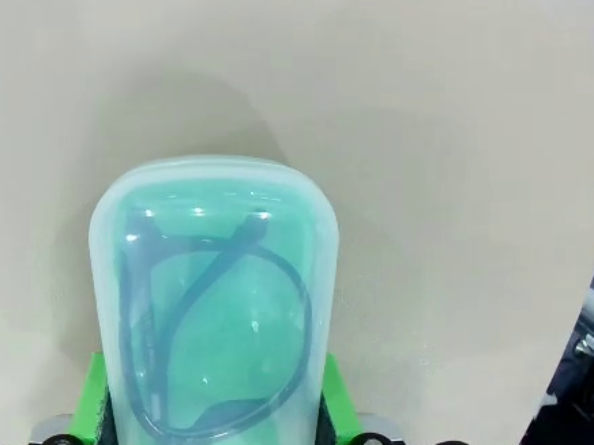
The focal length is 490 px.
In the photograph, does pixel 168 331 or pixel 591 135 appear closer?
pixel 168 331

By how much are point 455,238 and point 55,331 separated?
0.137m

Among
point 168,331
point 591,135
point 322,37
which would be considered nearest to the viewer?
point 168,331

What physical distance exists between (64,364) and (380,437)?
10.8cm

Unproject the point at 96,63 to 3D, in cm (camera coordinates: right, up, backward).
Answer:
(-5.5, 4.5, -12.5)

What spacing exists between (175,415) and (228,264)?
4.2 cm

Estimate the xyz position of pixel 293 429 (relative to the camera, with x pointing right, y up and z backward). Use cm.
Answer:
(0.0, -5.4, -12.2)

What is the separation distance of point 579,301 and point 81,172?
0.630 feet

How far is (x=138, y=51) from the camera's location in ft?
0.415

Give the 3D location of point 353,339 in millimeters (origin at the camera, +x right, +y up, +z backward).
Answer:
(20, -40, -165)

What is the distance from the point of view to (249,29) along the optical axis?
0.130 meters

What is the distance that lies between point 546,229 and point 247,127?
4.49 inches

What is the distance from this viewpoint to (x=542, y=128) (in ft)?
0.508

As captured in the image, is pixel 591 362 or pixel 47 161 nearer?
pixel 47 161

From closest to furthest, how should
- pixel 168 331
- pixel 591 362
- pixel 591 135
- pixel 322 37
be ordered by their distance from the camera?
pixel 168 331
pixel 322 37
pixel 591 135
pixel 591 362

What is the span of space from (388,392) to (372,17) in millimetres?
130

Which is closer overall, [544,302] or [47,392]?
[47,392]

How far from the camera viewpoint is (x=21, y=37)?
11.8 centimetres

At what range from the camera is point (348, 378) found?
0.170m

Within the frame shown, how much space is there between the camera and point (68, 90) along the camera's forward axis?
0.413ft

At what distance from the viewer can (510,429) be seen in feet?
0.639

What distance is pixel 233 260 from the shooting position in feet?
0.365

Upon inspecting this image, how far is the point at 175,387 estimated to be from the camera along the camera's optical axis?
0.114m
